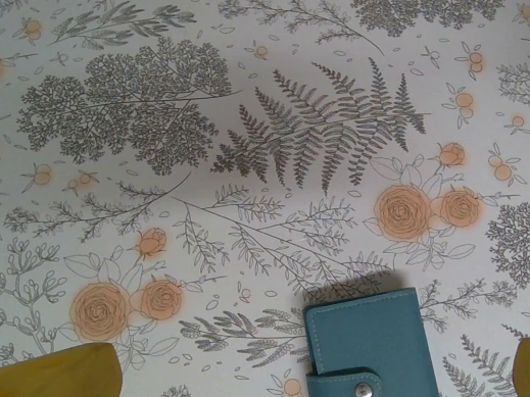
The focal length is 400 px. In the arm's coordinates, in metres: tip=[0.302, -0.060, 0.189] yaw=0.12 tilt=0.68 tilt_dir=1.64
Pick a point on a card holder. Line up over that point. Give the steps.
Card holder: pixel (372, 385)
Where the gripper would land: (304, 325)
Offset right in the picture ≈ 0.039 m
Offset up in the picture ≈ -0.035 m
Picture right, in the arm's axes = (cos(yaw), sin(yaw)) = (cos(0.12), sin(0.12)) = (0.993, 0.120)
Picture up, in the arm's axes = (-sin(yaw), cos(yaw)) = (-0.120, 0.993)
Move = offset right × picture right + offset up × picture up = 0.039 × (0.993, 0.120) + (-0.035) × (-0.120, 0.993) = (0.043, -0.030) m
Goal = tip + move = (0.302, -0.060) + (0.043, -0.030) = (0.345, -0.090) m
Distance to move = √(0.043² + (-0.030)²) = 0.052 m
Lined up already (within 0.02 m)? 0.052 ≥ 0.02, so no
